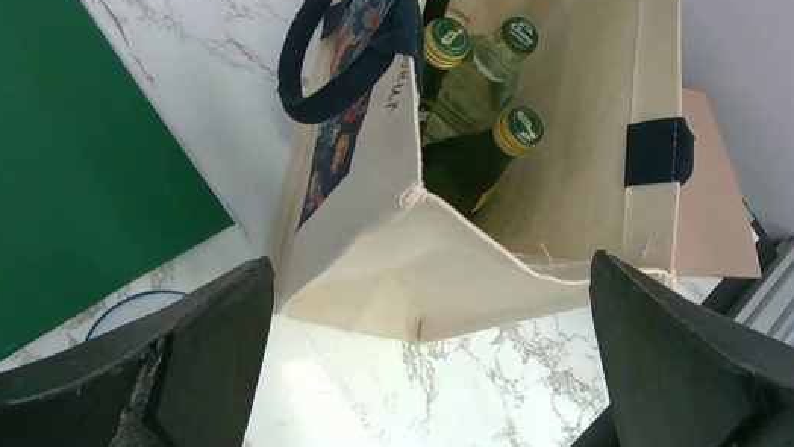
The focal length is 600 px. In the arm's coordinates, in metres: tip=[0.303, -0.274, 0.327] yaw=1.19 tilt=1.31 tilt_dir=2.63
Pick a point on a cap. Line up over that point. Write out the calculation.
Cap: pixel (520, 131)
Spot straight below the gripper: (240, 383)
Gap right in the picture ≈ 0.113 m
Gap up in the picture ≈ 0.128 m
Picture right, in the arm's axes = (cos(yaw), sin(yaw)) = (cos(1.19), sin(1.19)) = (0.372, 0.928)
Picture up, in the arm's axes = (-sin(yaw), cos(yaw)) = (-0.928, 0.372)
Move = gap right × picture right + gap up × picture up = 0.113 × (0.372, 0.928) + 0.128 × (-0.928, 0.372) = (-0.077, 0.152) m
Goal = tip + move = (0.303, -0.274) + (-0.077, 0.152) = (0.226, -0.122) m
Distance to move = √((-0.077)² + 0.152²) = 0.170 m
Lined up already (within 0.02 m)? 0.170 ≥ 0.02, so no
